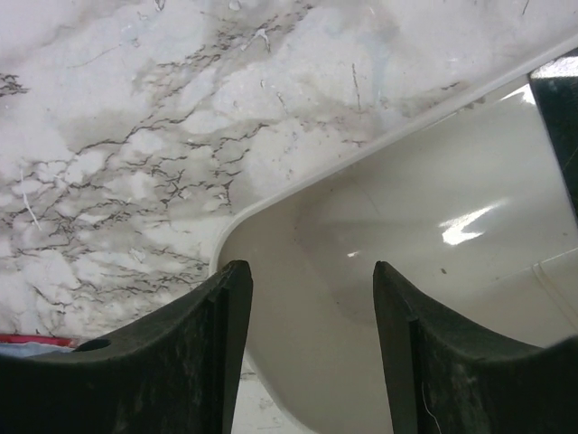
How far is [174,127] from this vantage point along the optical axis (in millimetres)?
223

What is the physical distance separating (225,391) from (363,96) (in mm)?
143

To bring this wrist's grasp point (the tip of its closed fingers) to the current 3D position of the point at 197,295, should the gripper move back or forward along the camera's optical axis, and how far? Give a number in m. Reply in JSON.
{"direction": "back", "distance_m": 0.041}

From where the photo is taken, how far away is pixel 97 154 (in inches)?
9.55

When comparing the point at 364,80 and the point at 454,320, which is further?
the point at 364,80

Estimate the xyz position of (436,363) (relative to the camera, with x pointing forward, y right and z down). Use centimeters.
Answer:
(6.2, 2.4, 2.4)

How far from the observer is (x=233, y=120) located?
0.212 metres

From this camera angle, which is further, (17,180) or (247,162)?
(17,180)

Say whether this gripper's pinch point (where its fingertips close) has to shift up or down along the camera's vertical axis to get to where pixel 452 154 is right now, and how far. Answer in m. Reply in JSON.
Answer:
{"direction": "up", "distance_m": 0.050}

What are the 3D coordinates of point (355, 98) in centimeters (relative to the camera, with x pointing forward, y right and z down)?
(19.0, 3.3, -5.8)

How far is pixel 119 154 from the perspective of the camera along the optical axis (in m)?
0.238

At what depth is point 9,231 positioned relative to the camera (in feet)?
0.920

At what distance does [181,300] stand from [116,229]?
0.551 ft

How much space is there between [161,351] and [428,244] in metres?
0.157

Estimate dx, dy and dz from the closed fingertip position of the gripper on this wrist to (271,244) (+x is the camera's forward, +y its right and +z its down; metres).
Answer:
(0.060, -0.017, -0.005)

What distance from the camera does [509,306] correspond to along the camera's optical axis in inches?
7.19

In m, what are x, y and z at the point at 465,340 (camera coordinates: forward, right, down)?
(0.070, 0.033, 0.023)

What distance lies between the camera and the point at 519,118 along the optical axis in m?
0.170

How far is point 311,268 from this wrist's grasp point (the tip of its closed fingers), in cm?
6.5

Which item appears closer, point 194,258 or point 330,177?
point 330,177

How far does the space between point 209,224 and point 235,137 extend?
53 mm

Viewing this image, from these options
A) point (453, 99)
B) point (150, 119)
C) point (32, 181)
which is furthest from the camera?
point (32, 181)

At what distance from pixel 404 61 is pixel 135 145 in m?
0.155

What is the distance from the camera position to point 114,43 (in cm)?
22.1

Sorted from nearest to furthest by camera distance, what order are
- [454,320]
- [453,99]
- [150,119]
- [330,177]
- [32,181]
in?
[454,320]
[453,99]
[330,177]
[150,119]
[32,181]

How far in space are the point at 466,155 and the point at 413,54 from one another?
54 millimetres

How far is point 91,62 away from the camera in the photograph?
228 mm
